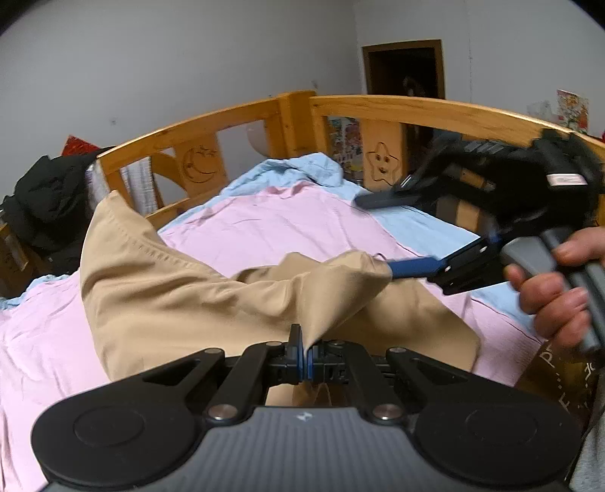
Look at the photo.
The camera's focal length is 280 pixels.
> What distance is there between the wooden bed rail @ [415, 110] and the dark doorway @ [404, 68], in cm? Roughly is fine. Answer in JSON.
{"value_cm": 251}
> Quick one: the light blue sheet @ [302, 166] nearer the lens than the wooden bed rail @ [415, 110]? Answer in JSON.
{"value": false}
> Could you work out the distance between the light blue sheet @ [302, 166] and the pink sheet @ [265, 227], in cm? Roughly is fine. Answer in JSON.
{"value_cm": 23}
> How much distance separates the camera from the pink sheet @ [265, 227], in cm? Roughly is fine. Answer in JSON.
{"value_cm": 56}
